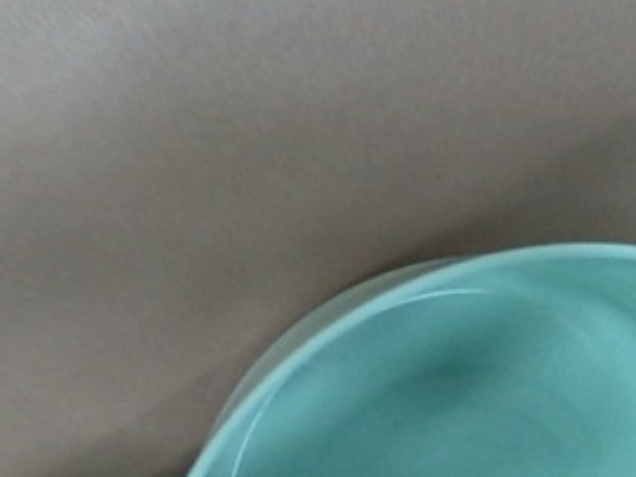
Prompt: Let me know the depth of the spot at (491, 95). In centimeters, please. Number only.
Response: 16.1

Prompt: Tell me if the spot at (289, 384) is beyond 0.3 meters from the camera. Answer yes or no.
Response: No

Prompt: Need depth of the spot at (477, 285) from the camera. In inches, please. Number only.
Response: 6.6

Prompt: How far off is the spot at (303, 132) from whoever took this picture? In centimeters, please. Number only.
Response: 16.0

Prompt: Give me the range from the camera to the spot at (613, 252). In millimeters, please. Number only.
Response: 140

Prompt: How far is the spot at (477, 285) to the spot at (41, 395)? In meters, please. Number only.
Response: 0.083

